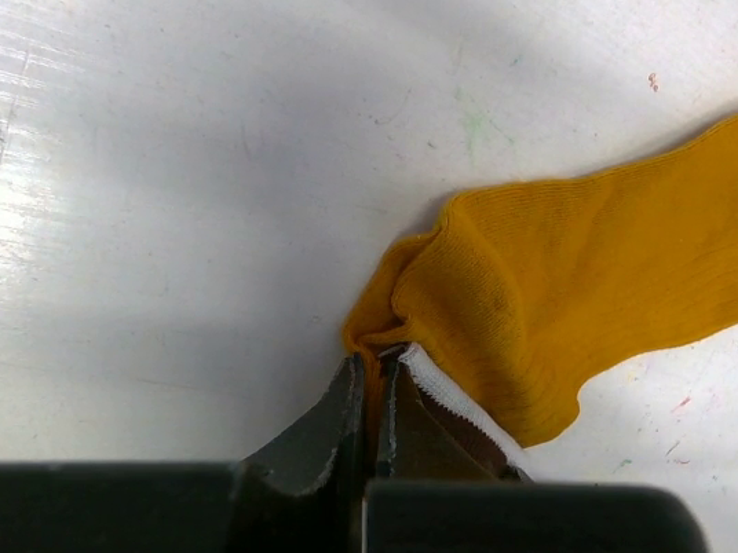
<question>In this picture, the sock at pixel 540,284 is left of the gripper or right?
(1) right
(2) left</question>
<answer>1</answer>
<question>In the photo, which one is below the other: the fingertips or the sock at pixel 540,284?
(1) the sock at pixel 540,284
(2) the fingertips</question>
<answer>2</answer>
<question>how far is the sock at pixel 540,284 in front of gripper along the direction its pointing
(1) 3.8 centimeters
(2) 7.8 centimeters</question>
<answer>1</answer>
